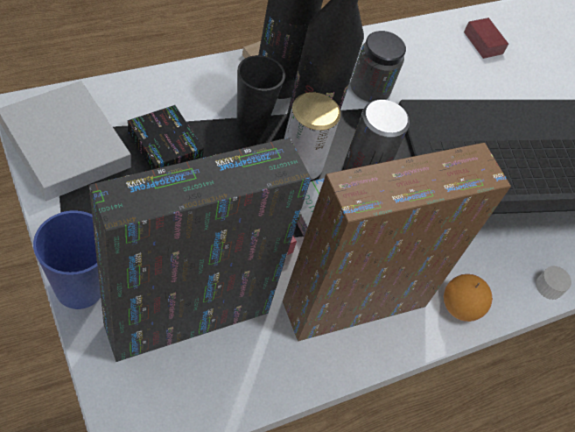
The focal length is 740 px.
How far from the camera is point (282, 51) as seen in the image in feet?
3.52

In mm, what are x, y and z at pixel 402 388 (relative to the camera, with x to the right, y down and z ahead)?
(270, 406, 1726)

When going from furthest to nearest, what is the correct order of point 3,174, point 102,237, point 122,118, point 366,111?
point 3,174, point 122,118, point 366,111, point 102,237

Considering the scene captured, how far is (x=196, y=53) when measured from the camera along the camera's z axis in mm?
2219

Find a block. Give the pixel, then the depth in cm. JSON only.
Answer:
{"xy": [486, 38], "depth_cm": 127.5}

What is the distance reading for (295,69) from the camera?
3.634 ft

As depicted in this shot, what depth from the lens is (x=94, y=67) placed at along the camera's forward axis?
6.968 ft

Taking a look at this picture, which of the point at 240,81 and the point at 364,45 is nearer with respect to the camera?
the point at 240,81

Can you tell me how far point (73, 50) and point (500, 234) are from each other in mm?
1506

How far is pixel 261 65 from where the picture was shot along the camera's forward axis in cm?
105.9

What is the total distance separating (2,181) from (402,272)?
132.8cm

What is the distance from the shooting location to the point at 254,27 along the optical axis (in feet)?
7.62

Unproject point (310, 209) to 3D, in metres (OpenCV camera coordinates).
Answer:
(0.031, -0.008, 1.013)

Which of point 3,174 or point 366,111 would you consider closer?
point 366,111

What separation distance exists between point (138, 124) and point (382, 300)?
1.398ft

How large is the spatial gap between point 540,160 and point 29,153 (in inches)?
29.89

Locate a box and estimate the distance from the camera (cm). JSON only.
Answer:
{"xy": [164, 138], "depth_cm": 104.3}

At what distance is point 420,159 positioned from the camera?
0.76 m

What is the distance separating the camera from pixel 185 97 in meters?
1.12
